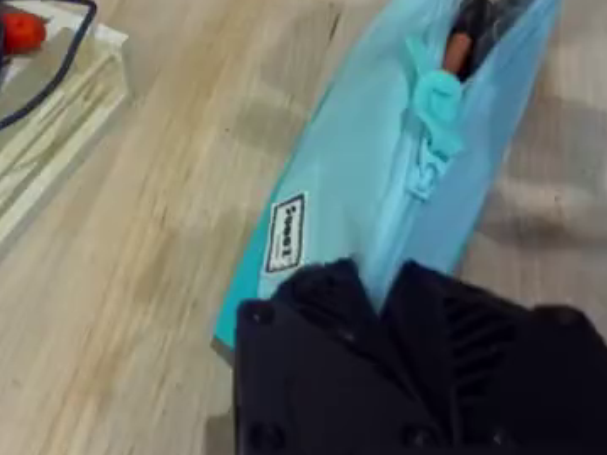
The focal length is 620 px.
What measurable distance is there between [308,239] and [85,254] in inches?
4.66

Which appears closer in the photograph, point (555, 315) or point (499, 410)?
point (499, 410)

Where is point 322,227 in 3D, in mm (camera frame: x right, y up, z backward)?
(6, 0, -228)

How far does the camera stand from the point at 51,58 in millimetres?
300

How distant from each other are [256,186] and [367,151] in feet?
0.332

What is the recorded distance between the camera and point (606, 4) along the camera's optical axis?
42.8 cm

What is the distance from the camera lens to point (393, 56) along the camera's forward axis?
241mm

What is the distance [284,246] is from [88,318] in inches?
3.89

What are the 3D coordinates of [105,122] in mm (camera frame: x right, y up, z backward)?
(-106, 56, -321)

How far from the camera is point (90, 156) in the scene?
0.315m

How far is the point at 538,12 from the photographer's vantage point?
0.846 feet

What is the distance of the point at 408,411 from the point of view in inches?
4.43

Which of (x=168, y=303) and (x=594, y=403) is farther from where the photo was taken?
(x=168, y=303)

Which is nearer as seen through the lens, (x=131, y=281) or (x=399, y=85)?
(x=399, y=85)

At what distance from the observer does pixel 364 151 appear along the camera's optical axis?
22.8 centimetres

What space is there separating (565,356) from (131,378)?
0.179m

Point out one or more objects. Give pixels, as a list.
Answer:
- orange pen [467, 31]

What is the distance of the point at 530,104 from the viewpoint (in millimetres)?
369
